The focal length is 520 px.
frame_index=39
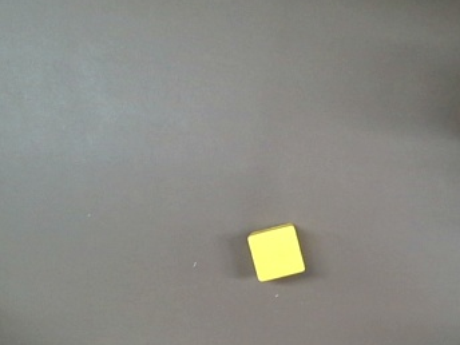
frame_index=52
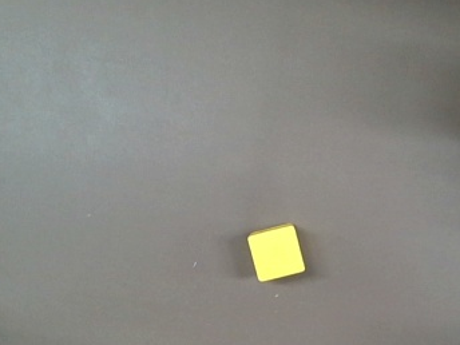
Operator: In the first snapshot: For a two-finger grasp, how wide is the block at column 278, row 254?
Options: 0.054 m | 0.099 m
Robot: 0.054 m
